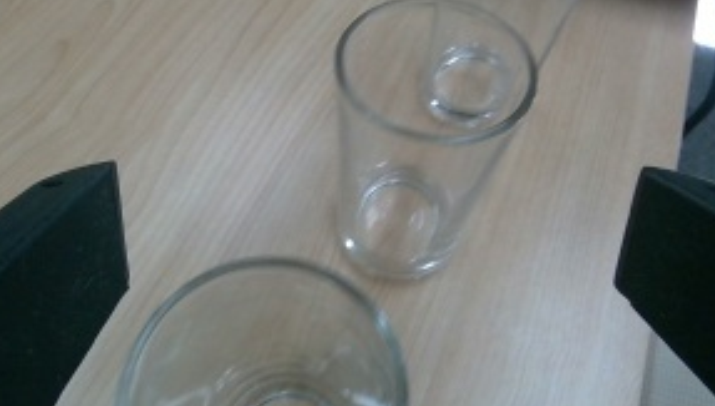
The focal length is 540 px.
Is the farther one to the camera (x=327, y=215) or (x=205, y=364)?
(x=327, y=215)

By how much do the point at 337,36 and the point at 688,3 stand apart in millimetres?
228

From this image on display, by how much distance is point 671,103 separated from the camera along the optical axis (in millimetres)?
310

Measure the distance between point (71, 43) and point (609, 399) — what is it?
0.341 m

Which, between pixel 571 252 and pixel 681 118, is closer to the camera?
pixel 571 252

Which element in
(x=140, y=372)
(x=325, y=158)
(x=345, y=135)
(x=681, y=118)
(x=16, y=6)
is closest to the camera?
(x=140, y=372)

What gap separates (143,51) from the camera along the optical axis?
0.315 meters

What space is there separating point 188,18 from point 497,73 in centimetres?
22.3

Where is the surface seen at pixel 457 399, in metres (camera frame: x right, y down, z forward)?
(0.040, 0.079, 0.227)

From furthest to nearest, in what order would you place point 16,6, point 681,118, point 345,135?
point 16,6 → point 681,118 → point 345,135

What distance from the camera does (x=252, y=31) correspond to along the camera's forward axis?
1.073 ft

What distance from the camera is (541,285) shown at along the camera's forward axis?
0.253 m

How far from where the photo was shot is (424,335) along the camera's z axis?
0.783ft

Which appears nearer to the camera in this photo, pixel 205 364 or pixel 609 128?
pixel 205 364

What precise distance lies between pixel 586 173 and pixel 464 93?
111 millimetres

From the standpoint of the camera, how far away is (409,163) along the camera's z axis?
17.0 cm

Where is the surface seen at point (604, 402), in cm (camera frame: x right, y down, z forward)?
(9.9, 8.0, 22.9)

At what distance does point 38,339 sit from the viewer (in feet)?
0.221

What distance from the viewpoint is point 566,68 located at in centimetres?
32.0

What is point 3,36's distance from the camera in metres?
0.318

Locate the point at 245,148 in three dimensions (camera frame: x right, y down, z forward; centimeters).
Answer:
(-6.0, -2.9, 28.3)

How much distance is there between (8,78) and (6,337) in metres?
0.303
